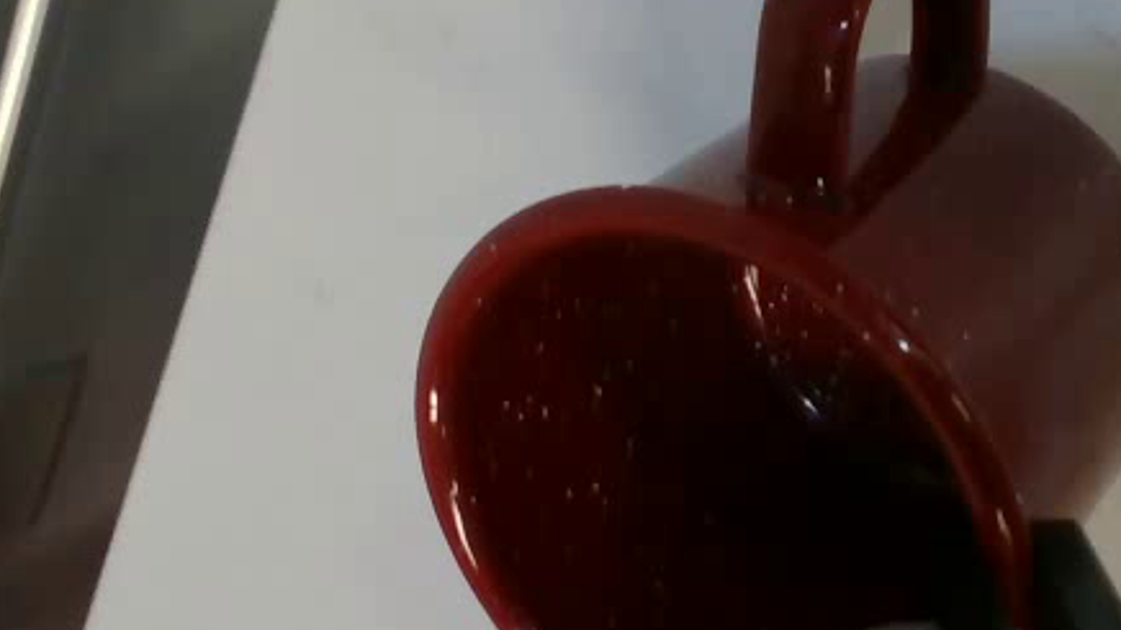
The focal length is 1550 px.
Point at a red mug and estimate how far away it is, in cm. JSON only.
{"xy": [728, 397], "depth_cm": 25.4}
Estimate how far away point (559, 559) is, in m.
0.222
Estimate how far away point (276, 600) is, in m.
0.414
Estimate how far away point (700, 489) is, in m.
0.245
